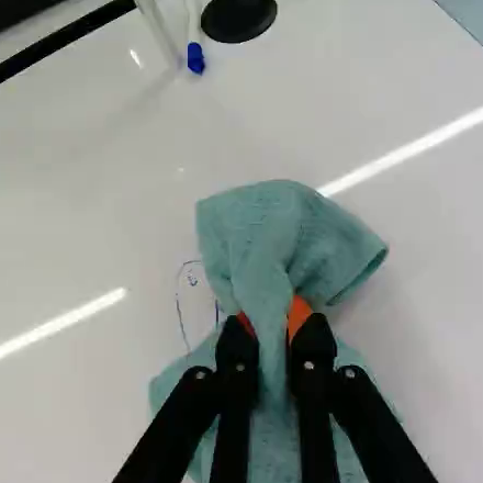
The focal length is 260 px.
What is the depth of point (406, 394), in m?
0.191
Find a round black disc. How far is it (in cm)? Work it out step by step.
Position in the image: (238, 14)
Edge pixels: (202, 15), (276, 15)
Size in pixels = 276 - 202 = 74 px
Real size ≈ 8.7 cm
Depth = focal length · real size / size in pixels = 260 · 8.7 / 74 = 30.6 cm
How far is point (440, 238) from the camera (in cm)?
21.5
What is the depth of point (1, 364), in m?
0.230
